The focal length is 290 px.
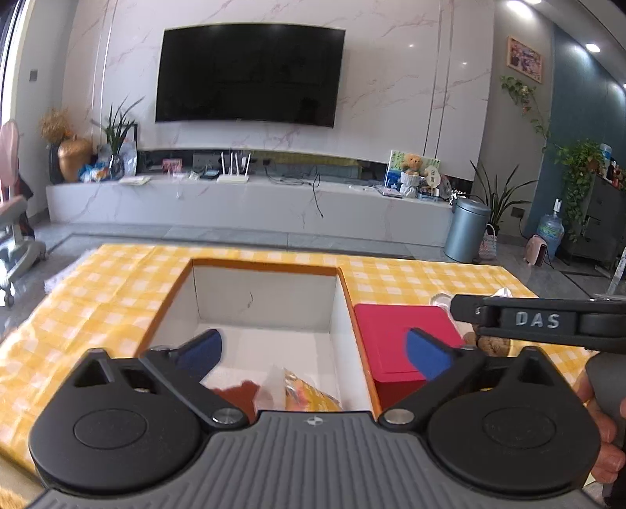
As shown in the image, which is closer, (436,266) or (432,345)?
(432,345)

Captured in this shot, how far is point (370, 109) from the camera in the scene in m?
1.695

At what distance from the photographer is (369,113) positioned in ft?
5.610

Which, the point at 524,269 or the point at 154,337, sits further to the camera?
the point at 524,269

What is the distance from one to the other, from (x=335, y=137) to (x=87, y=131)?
6.140 ft

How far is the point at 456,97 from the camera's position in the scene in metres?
1.651

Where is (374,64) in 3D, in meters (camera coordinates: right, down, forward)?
(0.391, -1.264, 1.551)

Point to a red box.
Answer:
(399, 337)

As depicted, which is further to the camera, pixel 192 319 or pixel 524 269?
pixel 524 269

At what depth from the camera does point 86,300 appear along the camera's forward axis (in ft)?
1.338

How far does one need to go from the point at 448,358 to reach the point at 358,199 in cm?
169.3

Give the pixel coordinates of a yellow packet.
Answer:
[309,396]

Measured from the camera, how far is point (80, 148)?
1.485 meters

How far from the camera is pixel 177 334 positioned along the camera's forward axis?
0.321m

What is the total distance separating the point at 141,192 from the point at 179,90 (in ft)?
2.279

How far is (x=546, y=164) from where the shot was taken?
185.1 cm

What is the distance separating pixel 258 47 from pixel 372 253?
1.435m

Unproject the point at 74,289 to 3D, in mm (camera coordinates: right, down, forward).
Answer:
(-463, 55, 425)

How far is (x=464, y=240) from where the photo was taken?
1680mm
